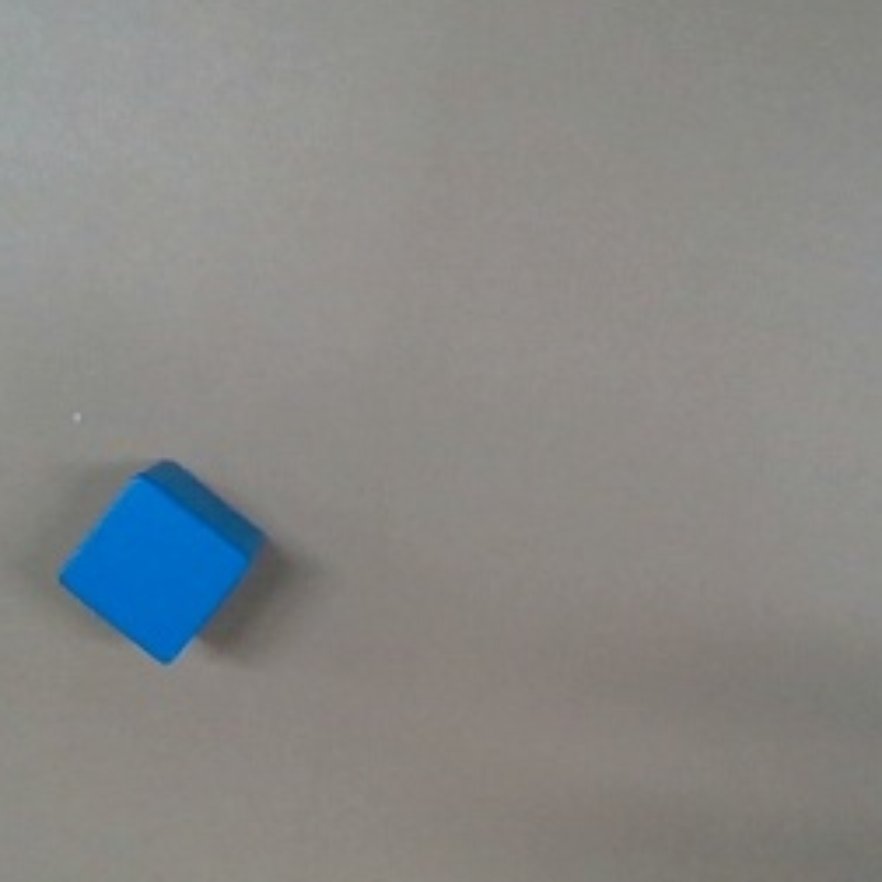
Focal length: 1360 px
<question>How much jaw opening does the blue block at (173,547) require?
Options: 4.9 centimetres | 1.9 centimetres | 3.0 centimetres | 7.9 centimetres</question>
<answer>4.9 centimetres</answer>
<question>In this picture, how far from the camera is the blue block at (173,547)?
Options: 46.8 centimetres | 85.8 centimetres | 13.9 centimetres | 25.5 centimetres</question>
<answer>46.8 centimetres</answer>
